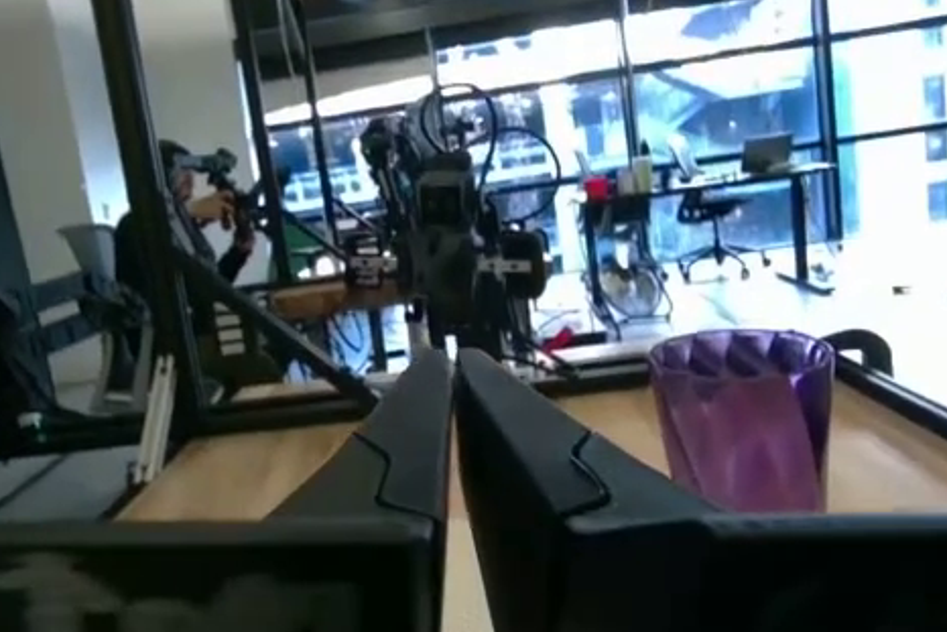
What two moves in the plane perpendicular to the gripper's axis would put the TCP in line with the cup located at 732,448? 15.0 cm to the right and 13.7 cm down
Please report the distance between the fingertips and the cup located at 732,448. Around 26.8 cm
